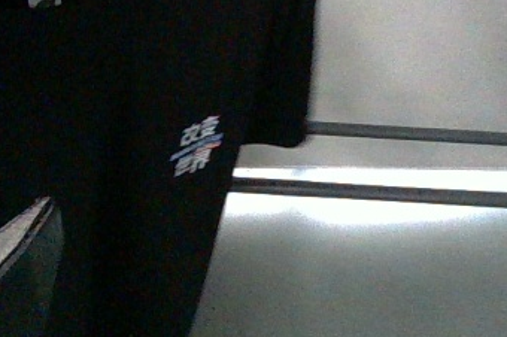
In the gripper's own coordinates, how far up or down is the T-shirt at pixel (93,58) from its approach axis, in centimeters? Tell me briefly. Move 6.1cm down.
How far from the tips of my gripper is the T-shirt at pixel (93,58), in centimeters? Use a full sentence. The straight-line distance between the gripper tips and the T-shirt at pixel (93,58) is 22.5cm.
